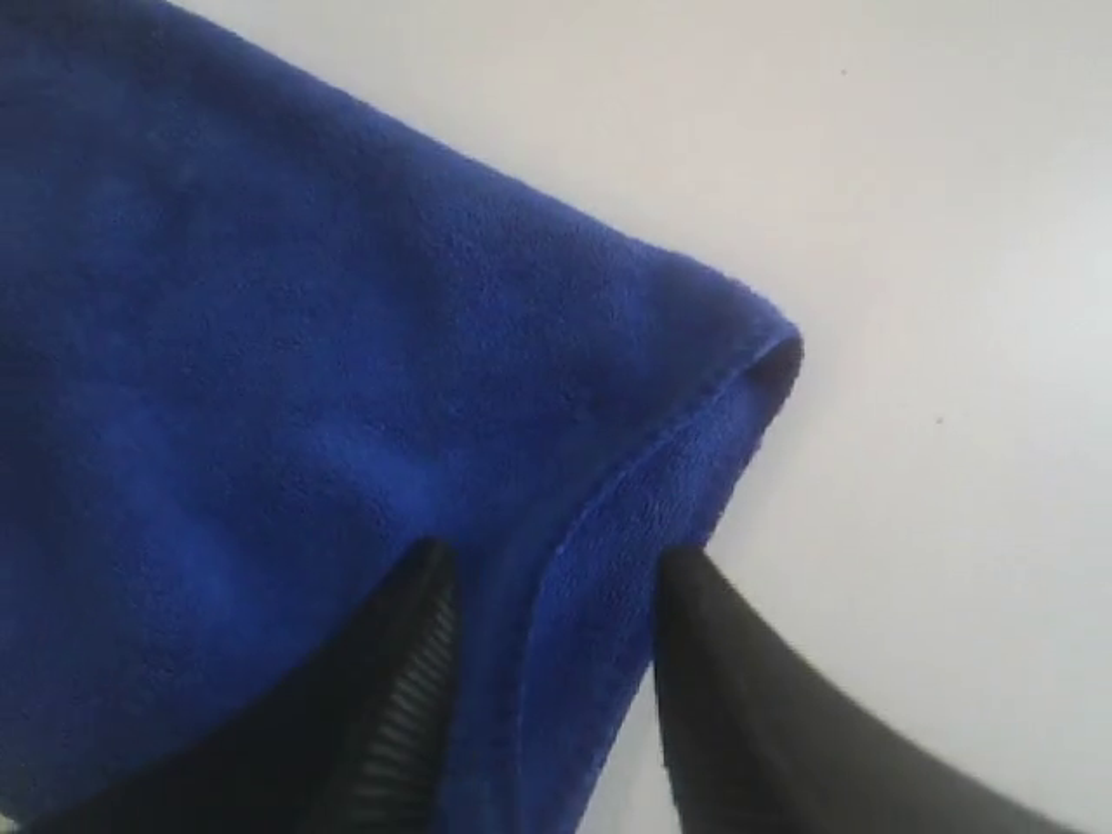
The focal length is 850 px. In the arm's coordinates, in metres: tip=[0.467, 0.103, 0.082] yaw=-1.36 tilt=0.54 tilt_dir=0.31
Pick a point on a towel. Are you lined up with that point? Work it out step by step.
Towel: pixel (306, 343)
Spot straight below the gripper: (562, 589)
Gap right in the picture ≈ -0.058 m
Gap up in the picture ≈ 0.052 m
Picture right, in the arm's axes = (cos(yaw), sin(yaw)) = (cos(-1.36), sin(-1.36)) = (0.209, -0.978)
Picture up, in the arm's axes = (-sin(yaw), cos(yaw)) = (0.978, 0.209)
Move = gap right × picture right + gap up × picture up = -0.058 × (0.209, -0.978) + 0.052 × (0.978, 0.209) = (0.039, 0.068) m
New position = tip + move = (0.467, 0.103) + (0.039, 0.068) = (0.506, 0.171) m
Length of the move = √(0.039² + 0.068²) = 0.078 m
Lined up (within 0.02 m)? 0.078 ≥ 0.02, so no
